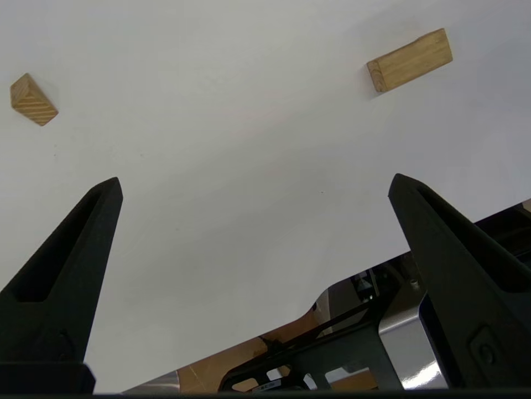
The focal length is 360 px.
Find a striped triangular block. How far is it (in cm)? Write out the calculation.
Location: (34, 100)
Edges: (18, 112), (44, 92)
Apparent size = sqrt((44 - 18)^2 + (112 - 92)^2) = 33 px
Real size: about 3.2 cm
Distance = focal length * real size / apparent size = 360 * 3.2 / 33 = 34.9 cm
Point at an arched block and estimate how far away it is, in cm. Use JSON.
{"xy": [410, 60], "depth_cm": 30.7}
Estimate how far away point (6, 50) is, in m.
0.351
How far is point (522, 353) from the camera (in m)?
0.067
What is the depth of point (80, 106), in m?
0.363
